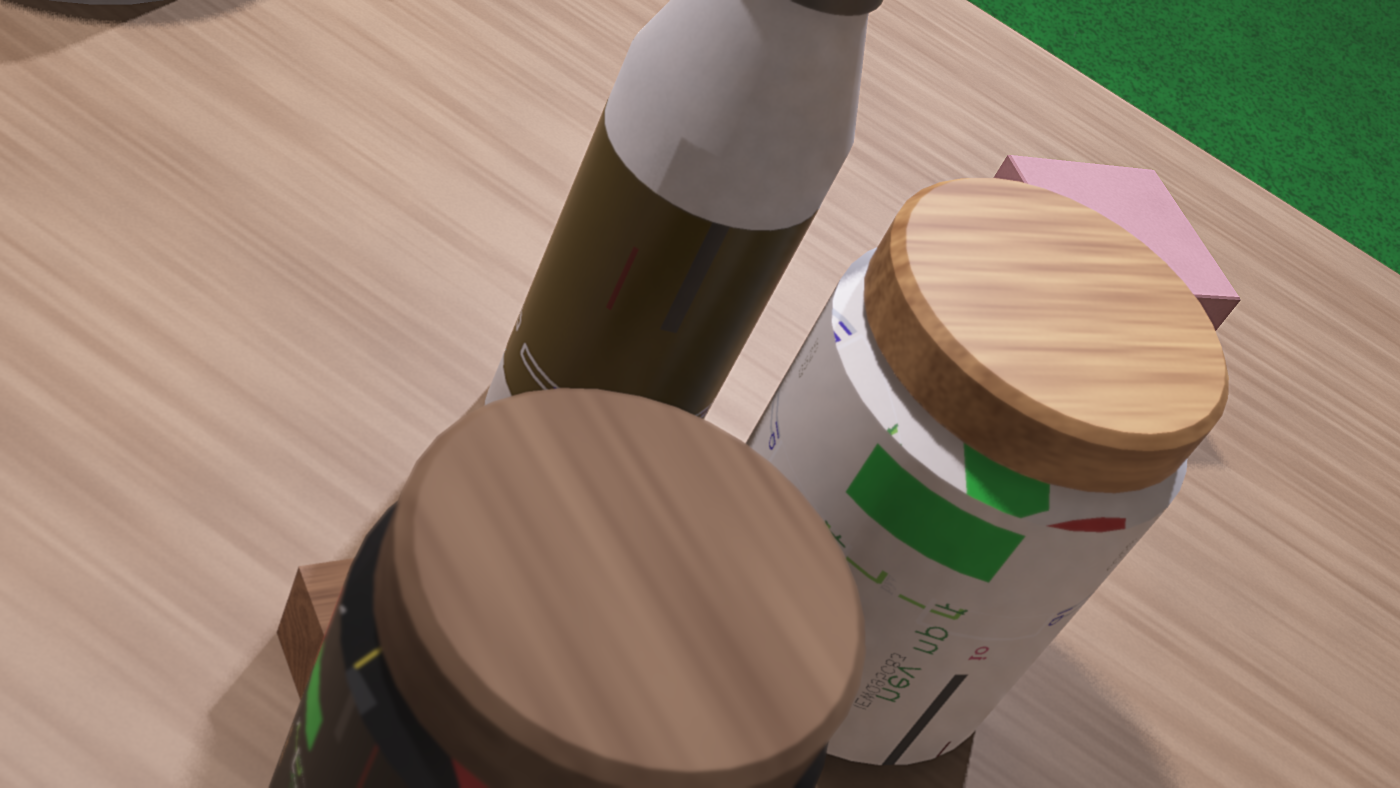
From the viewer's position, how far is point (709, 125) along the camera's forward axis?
297 mm

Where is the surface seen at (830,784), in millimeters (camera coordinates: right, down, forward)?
(26, 77, 337)

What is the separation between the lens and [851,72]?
0.987 ft

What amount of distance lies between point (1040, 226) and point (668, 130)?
70 mm

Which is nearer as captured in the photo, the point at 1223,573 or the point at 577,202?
the point at 577,202

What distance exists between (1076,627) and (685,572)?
19.2 cm

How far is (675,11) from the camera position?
0.301 meters

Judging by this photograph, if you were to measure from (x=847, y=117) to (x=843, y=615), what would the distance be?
0.363 feet

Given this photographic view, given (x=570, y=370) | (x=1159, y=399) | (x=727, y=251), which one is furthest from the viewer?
(x=570, y=370)

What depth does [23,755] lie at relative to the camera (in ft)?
0.921

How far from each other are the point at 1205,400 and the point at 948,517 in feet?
0.159

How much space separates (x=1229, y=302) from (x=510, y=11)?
0.689ft

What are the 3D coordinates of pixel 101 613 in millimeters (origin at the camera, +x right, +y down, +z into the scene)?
(-106, 39, 304)

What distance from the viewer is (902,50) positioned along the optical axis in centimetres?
54.5

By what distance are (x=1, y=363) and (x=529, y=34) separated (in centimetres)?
19.2

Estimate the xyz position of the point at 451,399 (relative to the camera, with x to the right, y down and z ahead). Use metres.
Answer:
(-0.054, 0.001, 0.370)

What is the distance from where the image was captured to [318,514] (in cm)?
33.6

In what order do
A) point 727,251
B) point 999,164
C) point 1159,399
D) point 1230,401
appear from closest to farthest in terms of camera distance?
point 1159,399
point 727,251
point 1230,401
point 999,164

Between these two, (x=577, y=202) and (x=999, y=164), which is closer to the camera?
(x=577, y=202)

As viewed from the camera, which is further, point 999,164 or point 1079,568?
point 999,164

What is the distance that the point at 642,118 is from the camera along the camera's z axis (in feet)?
0.996

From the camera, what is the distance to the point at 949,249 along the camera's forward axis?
29.4 cm

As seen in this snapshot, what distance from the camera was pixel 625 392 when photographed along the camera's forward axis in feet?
1.111
